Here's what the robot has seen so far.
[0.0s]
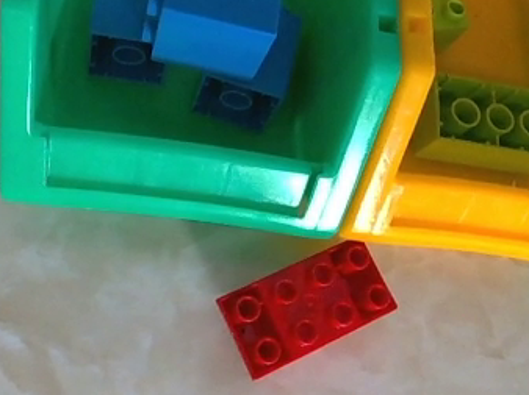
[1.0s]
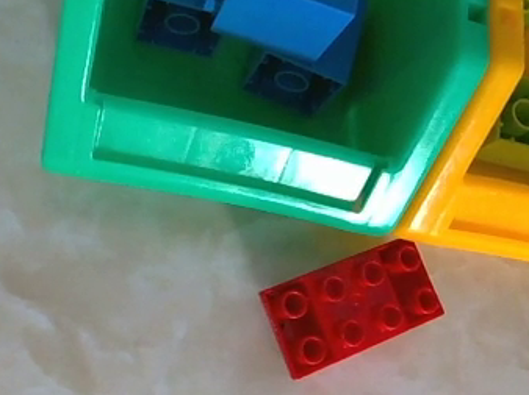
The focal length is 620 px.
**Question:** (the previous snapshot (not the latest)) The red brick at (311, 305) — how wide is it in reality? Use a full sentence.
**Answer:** The real-world width of the red brick at (311, 305) is close to 3.1 centimeters.

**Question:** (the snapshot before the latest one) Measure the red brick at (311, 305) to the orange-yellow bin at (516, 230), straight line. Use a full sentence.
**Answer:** The distance from the red brick at (311, 305) to the orange-yellow bin at (516, 230) is 8.3 centimeters.

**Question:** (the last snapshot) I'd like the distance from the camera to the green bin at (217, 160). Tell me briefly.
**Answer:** The depth at the green bin at (217, 160) is 19.6 centimeters.

